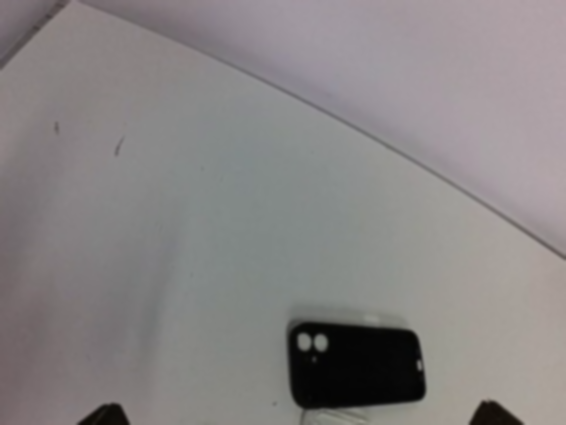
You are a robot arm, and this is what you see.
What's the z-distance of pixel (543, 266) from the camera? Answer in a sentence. Pixel (543, 266) lies at roughly 66.0 centimeters from the camera.
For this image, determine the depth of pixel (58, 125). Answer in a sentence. Pixel (58, 125) appears at a camera distance of 33.2 centimeters.
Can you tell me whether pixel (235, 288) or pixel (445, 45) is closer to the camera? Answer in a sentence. Checking pixel (235, 288) against pixel (445, 45), the one with less depth is pixel (235, 288).
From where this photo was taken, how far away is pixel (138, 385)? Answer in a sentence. Pixel (138, 385) has a depth from the camera of 25.9 centimeters.
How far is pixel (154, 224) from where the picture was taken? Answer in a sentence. The z-distance from the camera to pixel (154, 224) is 33.2 centimeters.
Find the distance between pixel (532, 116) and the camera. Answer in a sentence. The photo places pixel (532, 116) at a depth of 51.5 centimeters.
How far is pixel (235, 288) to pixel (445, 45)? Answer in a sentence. Measured in 3D, the distance from pixel (235, 288) to pixel (445, 45) is 38.5 centimeters.
